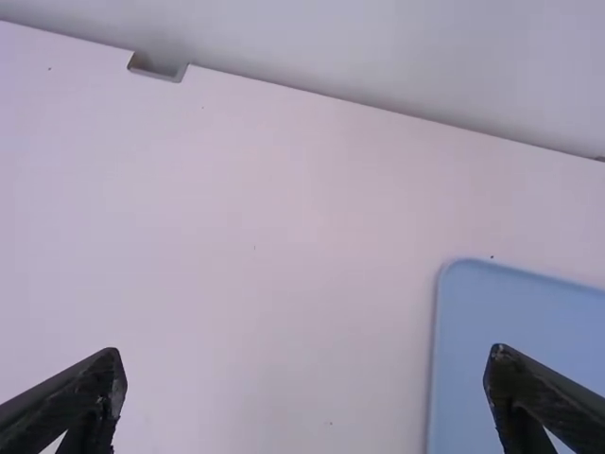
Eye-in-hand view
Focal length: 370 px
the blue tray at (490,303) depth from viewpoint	36.8 centimetres
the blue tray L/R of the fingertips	right
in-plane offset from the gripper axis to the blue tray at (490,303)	right by 18.4 centimetres, then down by 15.2 centimetres
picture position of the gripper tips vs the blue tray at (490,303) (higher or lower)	lower
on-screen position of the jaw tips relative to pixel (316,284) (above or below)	below
